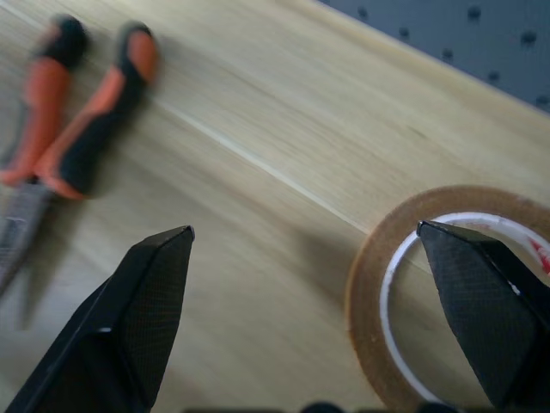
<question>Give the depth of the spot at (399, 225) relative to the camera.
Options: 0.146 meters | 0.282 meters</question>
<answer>0.146 meters</answer>
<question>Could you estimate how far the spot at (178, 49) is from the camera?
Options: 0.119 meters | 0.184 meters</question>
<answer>0.184 meters</answer>
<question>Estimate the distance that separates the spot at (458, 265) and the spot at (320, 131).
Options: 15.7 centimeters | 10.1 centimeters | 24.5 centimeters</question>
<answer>10.1 centimeters</answer>
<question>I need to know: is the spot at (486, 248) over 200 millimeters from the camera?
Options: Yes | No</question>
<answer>No</answer>
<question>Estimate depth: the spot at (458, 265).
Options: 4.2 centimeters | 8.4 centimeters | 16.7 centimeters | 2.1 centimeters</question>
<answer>8.4 centimeters</answer>
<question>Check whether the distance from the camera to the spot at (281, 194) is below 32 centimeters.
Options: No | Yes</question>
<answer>Yes</answer>
